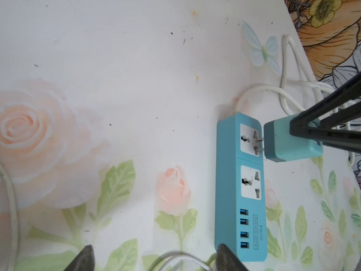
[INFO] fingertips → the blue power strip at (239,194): 14.0 cm.
